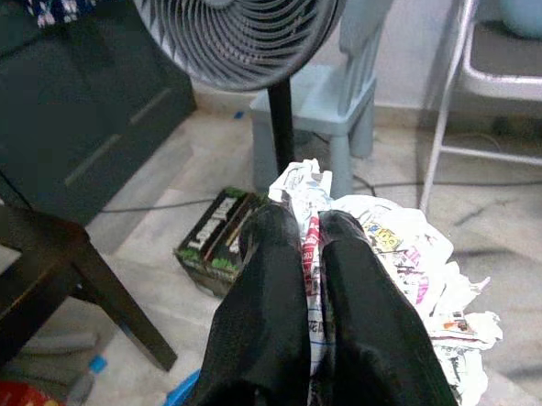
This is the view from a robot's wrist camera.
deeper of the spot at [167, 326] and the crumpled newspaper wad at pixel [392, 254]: The spot at [167, 326]
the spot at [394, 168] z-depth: 111 cm
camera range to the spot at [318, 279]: 8 cm
